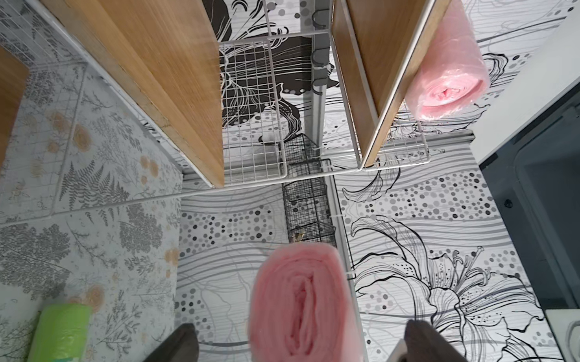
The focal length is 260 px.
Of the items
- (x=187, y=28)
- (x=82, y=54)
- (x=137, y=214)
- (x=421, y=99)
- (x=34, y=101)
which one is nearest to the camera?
(x=82, y=54)

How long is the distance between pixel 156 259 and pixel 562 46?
1052 millimetres

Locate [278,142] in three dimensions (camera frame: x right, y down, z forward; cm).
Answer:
(-3.0, -10.7, 79.3)

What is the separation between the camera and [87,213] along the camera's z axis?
434 mm

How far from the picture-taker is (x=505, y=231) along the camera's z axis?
2.521 feet

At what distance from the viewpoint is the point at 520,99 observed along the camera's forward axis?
2.477ft

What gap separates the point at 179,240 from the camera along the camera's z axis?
2.649ft

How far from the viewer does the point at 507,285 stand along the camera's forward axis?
0.711 m

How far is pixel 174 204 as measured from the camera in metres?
0.740

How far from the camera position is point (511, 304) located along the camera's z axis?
0.692 meters

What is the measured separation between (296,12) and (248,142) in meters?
0.373

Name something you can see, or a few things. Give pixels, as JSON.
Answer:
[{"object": "roll", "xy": [302, 313]}]

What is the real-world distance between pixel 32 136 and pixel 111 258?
21.7 centimetres

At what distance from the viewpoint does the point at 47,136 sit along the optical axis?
1.239 ft

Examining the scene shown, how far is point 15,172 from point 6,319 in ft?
0.508

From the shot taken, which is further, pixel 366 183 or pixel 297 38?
pixel 366 183

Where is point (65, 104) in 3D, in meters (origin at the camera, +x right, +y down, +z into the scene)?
(-0.337, -0.108, 0.414)

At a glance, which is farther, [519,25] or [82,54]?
[519,25]
